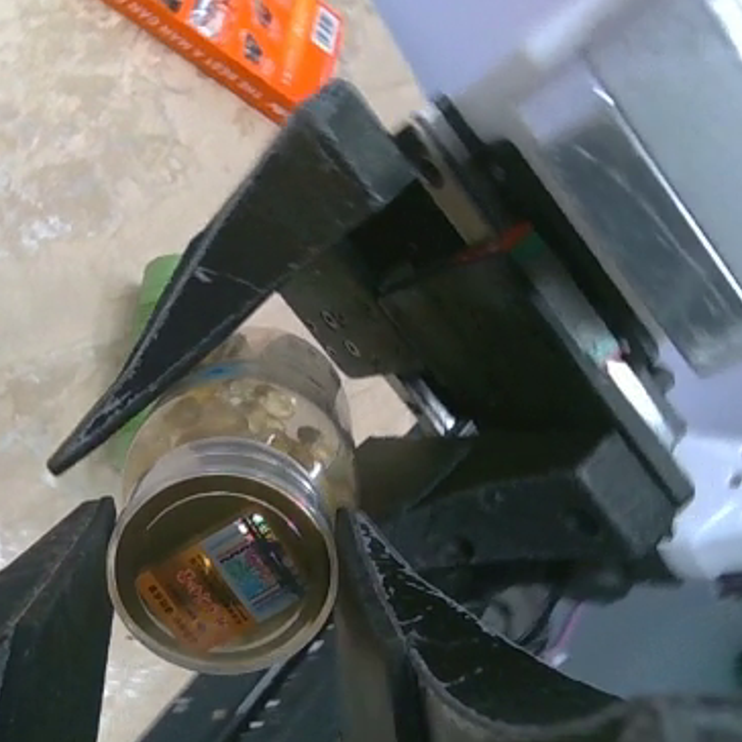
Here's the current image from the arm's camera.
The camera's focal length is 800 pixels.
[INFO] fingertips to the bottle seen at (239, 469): 2.1 centimetres
